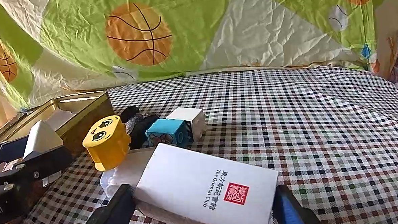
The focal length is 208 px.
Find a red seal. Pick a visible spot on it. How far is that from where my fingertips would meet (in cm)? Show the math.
Where the fingertips would meet: pixel (204, 188), depth ≈ 12.9 cm
Red seal: pixel (236, 194), depth ≈ 10.2 cm
Ahead = object depth - fingertip depth = 10.2 - 12.9 = -2.7 cm
Right of the fingertips ≈ 1.6 cm
Down from the fingertips ≈ -0.5 cm
Total distance = √(ahead² + right² + down²) = √((-2.7)² + 1.6² + (-0.5)²) = 3.2 cm
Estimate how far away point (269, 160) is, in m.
0.21
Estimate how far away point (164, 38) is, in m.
0.42
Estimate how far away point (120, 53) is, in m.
0.44
